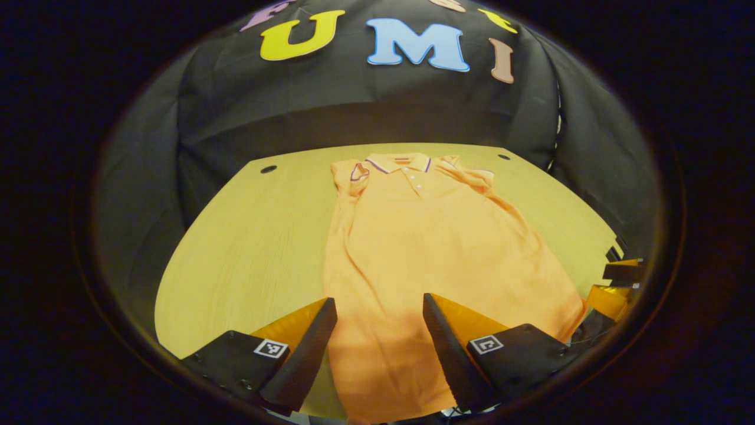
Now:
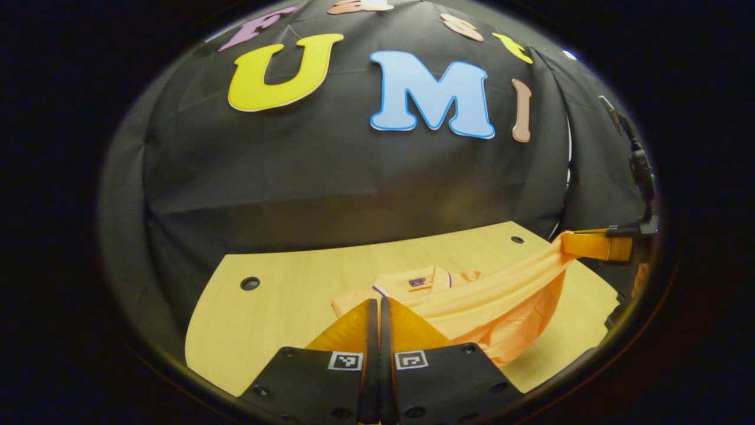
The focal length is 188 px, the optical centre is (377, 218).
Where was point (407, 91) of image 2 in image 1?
[394, 41]
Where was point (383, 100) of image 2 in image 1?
[376, 47]
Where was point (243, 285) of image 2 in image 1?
[262, 171]
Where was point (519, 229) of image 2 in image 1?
[508, 152]
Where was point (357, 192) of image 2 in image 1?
[357, 104]
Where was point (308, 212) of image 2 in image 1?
[320, 119]
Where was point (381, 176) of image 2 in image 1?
[376, 93]
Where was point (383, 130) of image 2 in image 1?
[376, 64]
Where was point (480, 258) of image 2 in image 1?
[461, 158]
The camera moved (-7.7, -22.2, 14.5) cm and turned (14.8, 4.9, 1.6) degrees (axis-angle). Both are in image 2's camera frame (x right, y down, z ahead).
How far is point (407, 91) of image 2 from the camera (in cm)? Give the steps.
Same point in image 1: (394, 41)
Lens distortion: too large to triangulate
Depth ≈ 38.9 cm
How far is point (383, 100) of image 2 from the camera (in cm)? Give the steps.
Same point in image 1: (376, 47)
Lens distortion: too large to triangulate
Depth ≈ 39.5 cm
